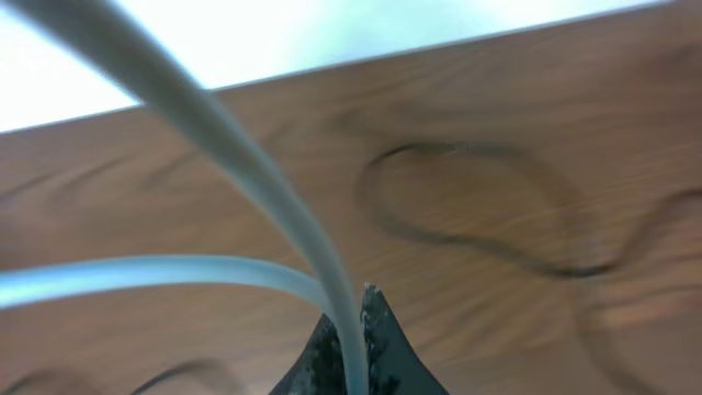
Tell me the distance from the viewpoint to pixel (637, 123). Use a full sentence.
The estimated depth of pixel (637, 123) from the camera is 15.7 inches.
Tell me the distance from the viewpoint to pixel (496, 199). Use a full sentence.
The estimated depth of pixel (496, 199) from the camera is 15.0 inches.
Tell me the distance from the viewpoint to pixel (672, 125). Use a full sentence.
The estimated depth of pixel (672, 125) from the camera is 15.6 inches.
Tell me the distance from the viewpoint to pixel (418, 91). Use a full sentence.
The estimated depth of pixel (418, 91) from the camera is 16.5 inches.
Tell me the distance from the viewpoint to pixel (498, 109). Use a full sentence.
The estimated depth of pixel (498, 109) from the camera is 16.1 inches.
